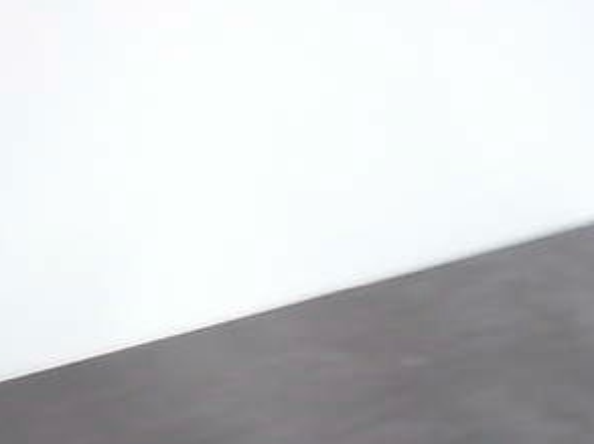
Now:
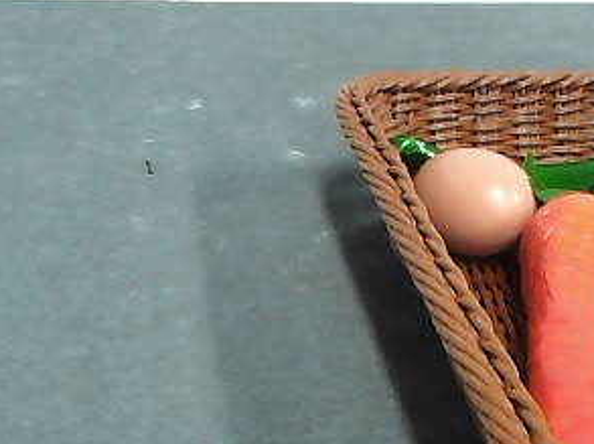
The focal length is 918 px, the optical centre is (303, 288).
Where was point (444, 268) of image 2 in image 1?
out of view
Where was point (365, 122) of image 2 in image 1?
out of view
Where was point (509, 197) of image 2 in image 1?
out of view
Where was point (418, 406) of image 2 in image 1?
out of view
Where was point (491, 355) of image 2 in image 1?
out of view
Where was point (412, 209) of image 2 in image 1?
out of view
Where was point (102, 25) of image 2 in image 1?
out of view
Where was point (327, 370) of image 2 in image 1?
out of view
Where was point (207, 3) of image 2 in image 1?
out of view
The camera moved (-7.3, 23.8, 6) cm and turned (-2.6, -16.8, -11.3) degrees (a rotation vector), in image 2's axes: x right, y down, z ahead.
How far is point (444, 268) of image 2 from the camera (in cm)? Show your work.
In image 1: out of view, so can't triangulate
Depth: about 27.9 cm
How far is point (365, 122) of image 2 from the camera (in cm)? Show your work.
In image 1: out of view, so can't triangulate
Depth: about 37.2 cm
